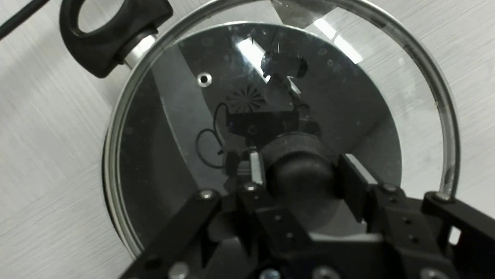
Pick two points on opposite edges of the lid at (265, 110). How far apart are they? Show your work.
Physical size ≈ 25.2 cm
Edge pixels: (106, 141), (442, 76)
Size in the image = √((442 - 106)² + (141 - 76)²) = 342 px
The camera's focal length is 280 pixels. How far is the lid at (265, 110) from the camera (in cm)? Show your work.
Depth = focal length × physical size / size in the image = 280 × 25.2 / 342 = 20.6 cm
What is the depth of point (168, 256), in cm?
8.6
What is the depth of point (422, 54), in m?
0.208
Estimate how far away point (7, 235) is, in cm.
34.5
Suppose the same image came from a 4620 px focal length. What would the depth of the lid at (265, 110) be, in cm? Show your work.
Depth = focal length × physical size / size in the image = 4620 × 25.2 / 342 = 340.4 cm
